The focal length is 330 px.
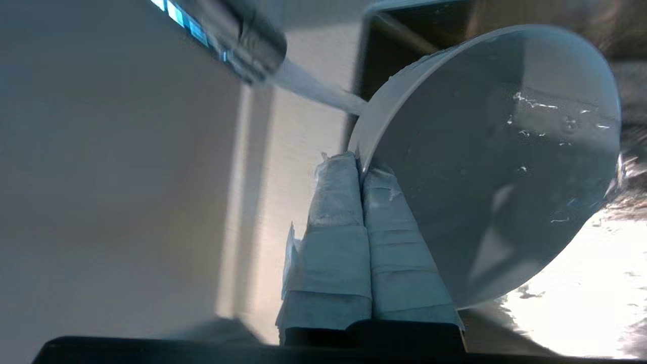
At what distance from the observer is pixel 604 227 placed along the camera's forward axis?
1.307 feet

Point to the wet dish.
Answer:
[495,162]

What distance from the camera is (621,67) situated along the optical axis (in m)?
0.38

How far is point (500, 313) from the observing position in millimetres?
470

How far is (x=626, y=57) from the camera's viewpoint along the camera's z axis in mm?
370

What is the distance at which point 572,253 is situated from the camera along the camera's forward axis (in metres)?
0.42
